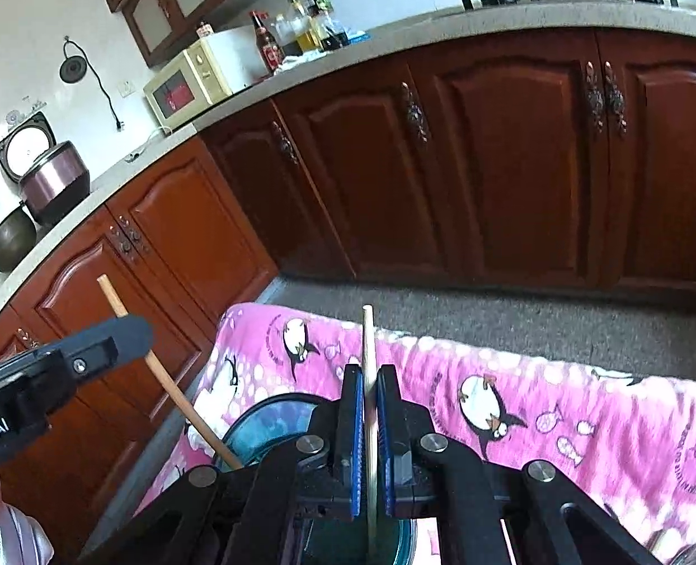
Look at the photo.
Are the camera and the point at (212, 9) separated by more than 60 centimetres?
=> Yes.
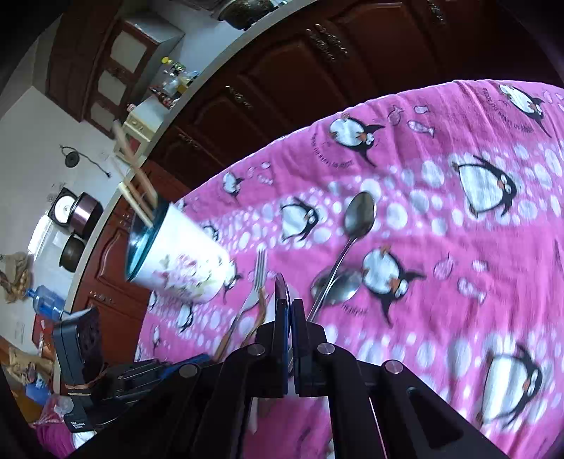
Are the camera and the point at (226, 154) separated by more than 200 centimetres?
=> No.
